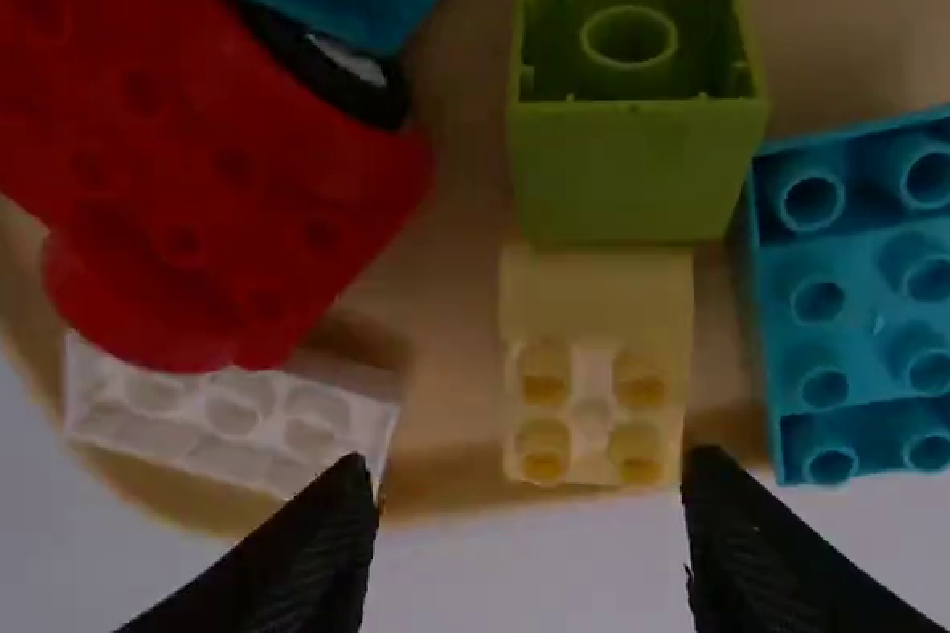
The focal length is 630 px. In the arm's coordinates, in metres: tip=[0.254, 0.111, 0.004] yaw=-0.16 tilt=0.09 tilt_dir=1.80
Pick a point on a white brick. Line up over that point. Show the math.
White brick: at (227, 420)
Going straight down, the gripper lands at: (534, 417)
Offset right in the picture ≈ -0.060 m
Offset up in the picture ≈ -0.007 m
Picture right, in the arm's axes = (cos(yaw), sin(yaw)) = (cos(-0.16), sin(-0.16)) = (0.987, -0.159)
Picture up, in the arm's axes = (-sin(yaw), cos(yaw)) = (0.159, 0.987)
Move = offset right · picture right + offset up · picture up = -0.060 · (0.987, -0.159) + (-0.007) · (0.159, 0.987) = (-0.060, 0.003) m
Goal = tip + move = (0.254, 0.111) + (-0.060, 0.003) = (0.194, 0.114) m
Length of the move = √((-0.060)² + 0.003²) = 0.060 m
Lined up before the move (within 0.02 m)? 0.060 ≥ 0.02, so no
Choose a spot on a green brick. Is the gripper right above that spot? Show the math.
Green brick: at (637, 171)
Going straight down, the gripper lands at: (534, 417)
Offset right in the picture ≈ 0.015 m
Offset up in the picture ≈ 0.046 m
Picture right, in the arm's axes = (cos(yaw), sin(yaw)) = (cos(-0.16), sin(-0.16)) = (0.987, -0.159)
Picture up, in the arm's axes = (-sin(yaw), cos(yaw)) = (0.159, 0.987)
Move = offset right · picture right + offset up · picture up = 0.015 · (0.987, -0.159) + 0.046 · (0.159, 0.987) = (0.022, 0.043) m
Goal = tip + move = (0.254, 0.111) + (0.022, 0.043) = (0.276, 0.154) m
Length of the move = √(0.022² + 0.043²) = 0.048 m
Lined up (within 0.02 m)? 0.048 ≥ 0.02, so no
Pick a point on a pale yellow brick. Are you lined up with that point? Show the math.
Pale yellow brick: at (597, 412)
Going straight down, the gripper lands at: (534, 417)
Offset right in the picture ≈ 0.011 m
Offset up in the picture ≈ 0.001 m
Picture right, in the arm's axes = (cos(yaw), sin(yaw)) = (cos(-0.16), sin(-0.16)) = (0.987, -0.159)
Picture up, in the arm's axes = (-sin(yaw), cos(yaw)) = (0.159, 0.987)
Move = offset right · picture right + offset up · picture up = 0.011 · (0.987, -0.159) + 0.001 · (0.159, 0.987) = (0.011, -0.001) m
Goal = tip + move = (0.254, 0.111) + (0.011, -0.001) = (0.265, 0.110) m
Length of the move = √(0.011² + (-0.001)²) = 0.011 m
Lined up (within 0.02 m)? 0.011 < 0.02, so yes
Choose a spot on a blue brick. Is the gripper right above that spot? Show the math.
Blue brick: at (870, 293)
Going straight down, the gripper lands at: (534, 417)
Offset right in the picture ≈ 0.053 m
Offset up in the picture ≈ 0.026 m
Picture right, in the arm's axes = (cos(yaw), sin(yaw)) = (cos(-0.16), sin(-0.16)) = (0.987, -0.159)
Picture up, in the arm's axes = (-sin(yaw), cos(yaw)) = (0.159, 0.987)
Move = offset right · picture right + offset up · picture up = 0.053 · (0.987, -0.159) + 0.026 · (0.159, 0.987) = (0.056, 0.017) m
Goal = tip + move = (0.254, 0.111) + (0.056, 0.017) = (0.310, 0.128) m
Length of the move = √(0.056² + 0.017²) = 0.059 m
Lined up (within 0.02 m)? 0.059 ≥ 0.02, so no
